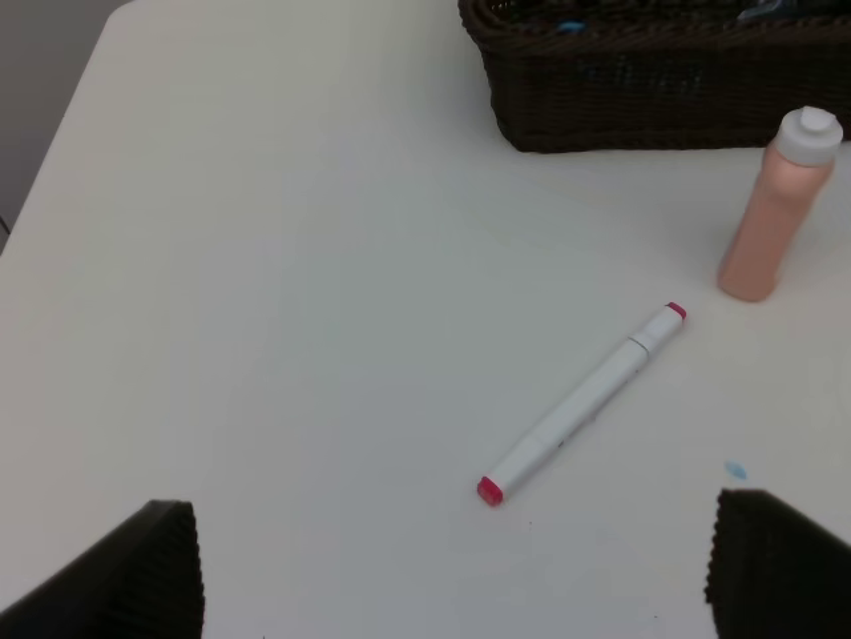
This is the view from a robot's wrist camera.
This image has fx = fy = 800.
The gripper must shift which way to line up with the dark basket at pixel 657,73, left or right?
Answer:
right
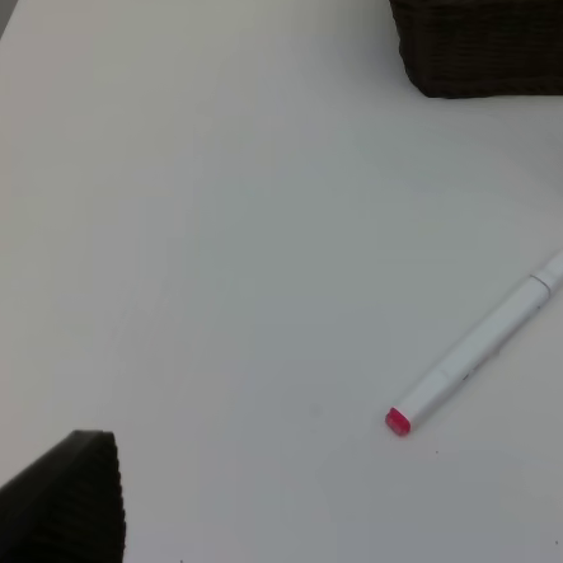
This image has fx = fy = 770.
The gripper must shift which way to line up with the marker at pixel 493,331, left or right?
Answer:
right
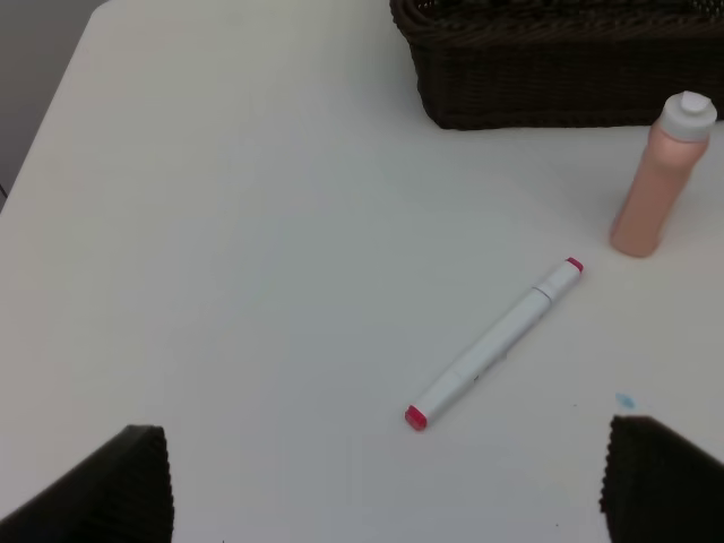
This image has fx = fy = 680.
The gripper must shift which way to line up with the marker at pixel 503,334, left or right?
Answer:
right
